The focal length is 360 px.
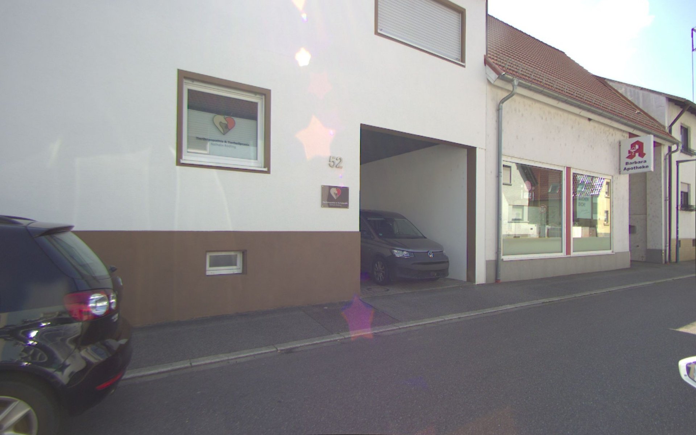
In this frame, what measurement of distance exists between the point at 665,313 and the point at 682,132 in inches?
676

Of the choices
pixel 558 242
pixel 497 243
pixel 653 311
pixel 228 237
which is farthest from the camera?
pixel 558 242

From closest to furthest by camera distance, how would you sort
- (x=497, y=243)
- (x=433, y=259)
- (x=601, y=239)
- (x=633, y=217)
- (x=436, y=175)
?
(x=433, y=259) → (x=497, y=243) → (x=436, y=175) → (x=601, y=239) → (x=633, y=217)

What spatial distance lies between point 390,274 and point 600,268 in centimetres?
848

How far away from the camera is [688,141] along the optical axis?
59.6 ft

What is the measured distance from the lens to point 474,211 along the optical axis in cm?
915

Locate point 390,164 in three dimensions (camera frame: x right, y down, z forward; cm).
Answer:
(134, -182, 1201)

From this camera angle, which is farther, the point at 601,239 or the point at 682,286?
the point at 601,239

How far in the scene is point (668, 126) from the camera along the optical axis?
16.6m

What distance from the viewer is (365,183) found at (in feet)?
43.6

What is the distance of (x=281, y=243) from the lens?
6256 mm

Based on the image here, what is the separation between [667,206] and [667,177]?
1326 mm

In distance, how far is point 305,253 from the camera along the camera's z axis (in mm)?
6477

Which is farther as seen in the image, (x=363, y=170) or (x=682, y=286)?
(x=363, y=170)

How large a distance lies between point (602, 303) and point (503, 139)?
465 cm

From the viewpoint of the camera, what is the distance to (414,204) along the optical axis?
11018 mm

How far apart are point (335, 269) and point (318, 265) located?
1.26 feet

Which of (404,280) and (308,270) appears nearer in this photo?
(308,270)

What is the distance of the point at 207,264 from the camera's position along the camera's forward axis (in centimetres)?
577

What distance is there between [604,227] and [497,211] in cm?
690

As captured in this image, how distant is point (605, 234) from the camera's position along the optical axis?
43.2ft

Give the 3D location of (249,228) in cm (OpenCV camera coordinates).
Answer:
(-169, 14, 594)

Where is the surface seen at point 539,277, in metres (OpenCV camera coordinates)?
(5.32, 1.54, 10.05)
